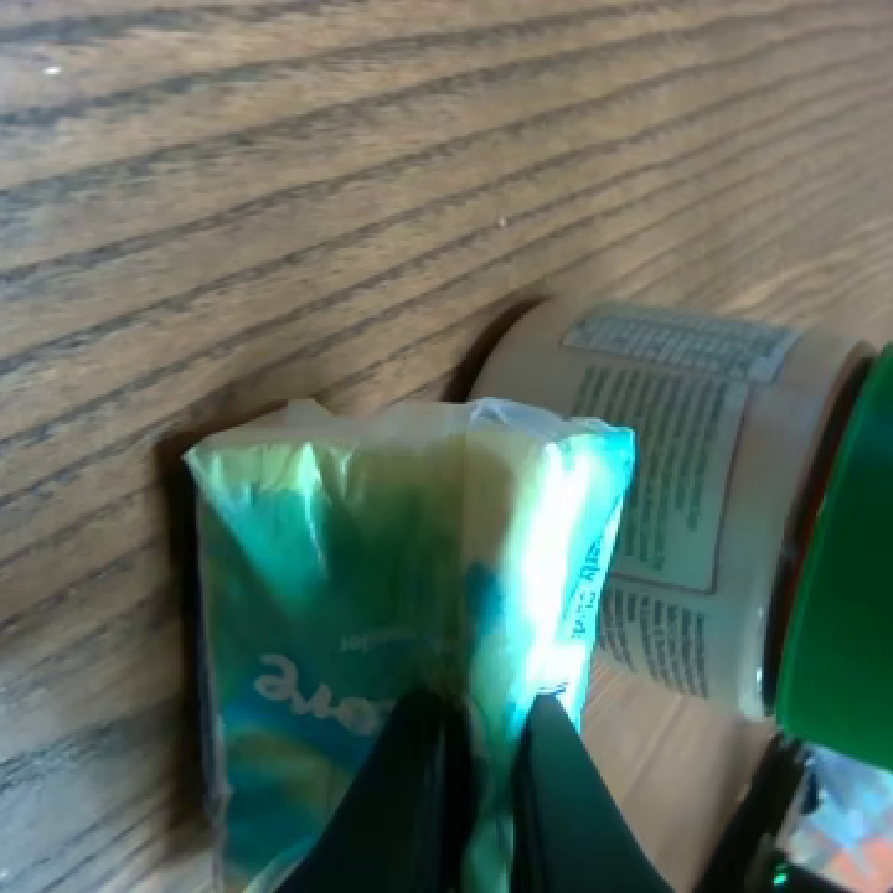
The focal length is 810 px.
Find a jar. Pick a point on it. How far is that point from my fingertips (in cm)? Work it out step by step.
Where the fingertips would meet: at (460, 733), depth ≈ 9.5 cm
Jar: at (839, 455), depth ≈ 11.2 cm
Forward = object depth - fingertip depth = 11.2 - 9.5 = 1.7 cm
Right of the fingertips ≈ 5.2 cm
Down from the fingertips ≈ -3.3 cm
Distance = √(forward² + right² + down²) = √(1.7² + 5.2² + (-3.3)²) = 6.4 cm
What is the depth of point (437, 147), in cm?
12.4
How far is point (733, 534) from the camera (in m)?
0.12
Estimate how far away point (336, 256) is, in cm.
11.2
